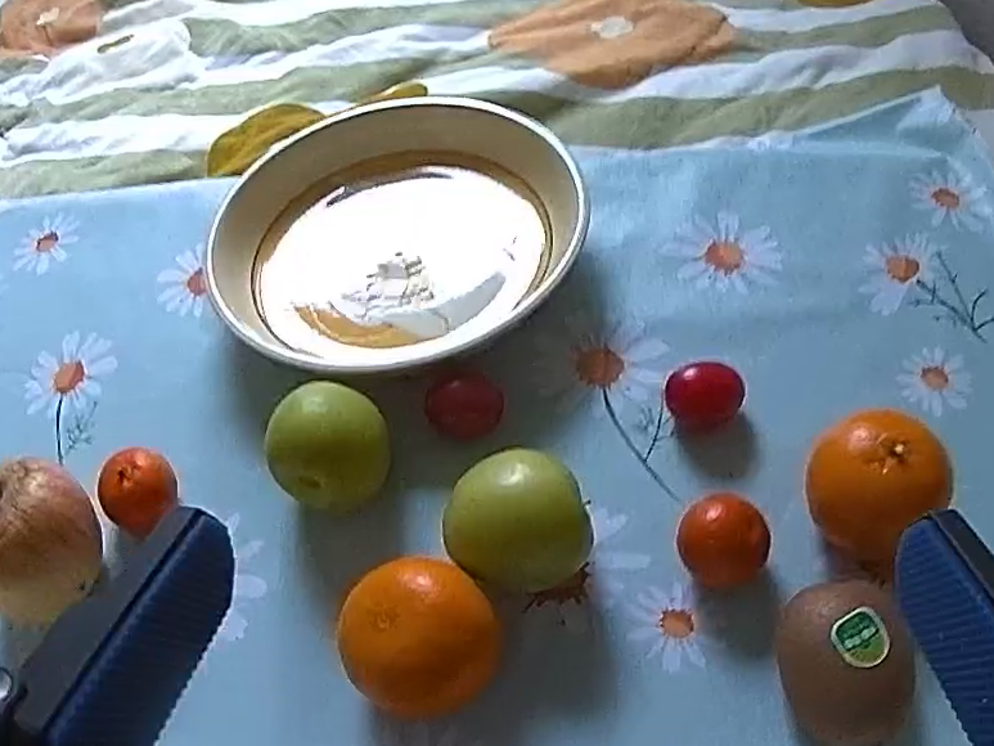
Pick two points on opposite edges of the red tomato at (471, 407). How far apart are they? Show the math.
Real size ≈ 3.5 cm
Edges: (423, 407), (504, 407)
Apparent size = 504 − 423 = 81 px
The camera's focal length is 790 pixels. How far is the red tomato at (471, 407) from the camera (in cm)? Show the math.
Depth = focal length × real size ÷ apparent size = 790 × 3.5 ÷ 81 = 34.1 cm
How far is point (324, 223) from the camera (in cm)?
43.0
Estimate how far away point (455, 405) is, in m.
0.33
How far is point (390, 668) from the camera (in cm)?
23.5
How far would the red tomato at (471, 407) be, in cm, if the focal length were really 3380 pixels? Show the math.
Depth = focal length × real size ÷ apparent size = 3380 × 3.5 ÷ 81 = 146.0 cm
